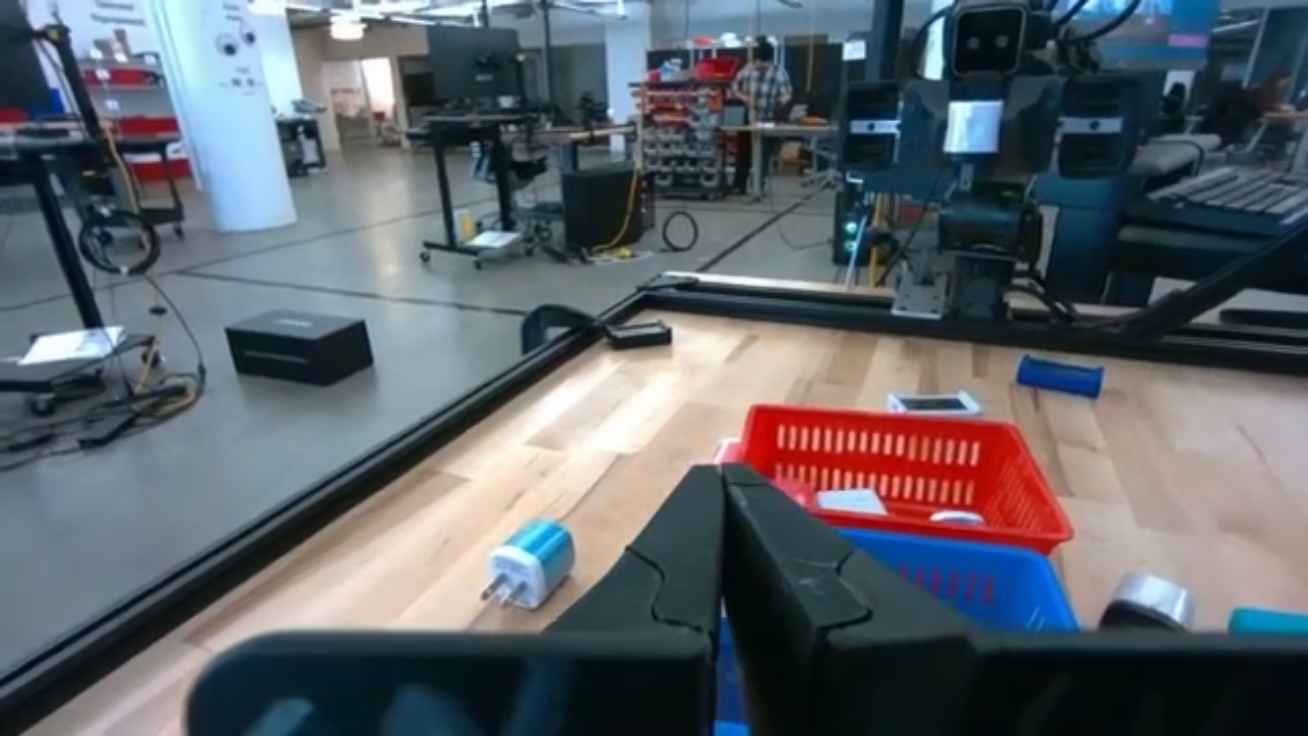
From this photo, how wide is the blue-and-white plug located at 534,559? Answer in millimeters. 34
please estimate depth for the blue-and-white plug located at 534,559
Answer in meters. 0.327
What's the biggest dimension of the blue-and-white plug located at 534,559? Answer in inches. 1.9
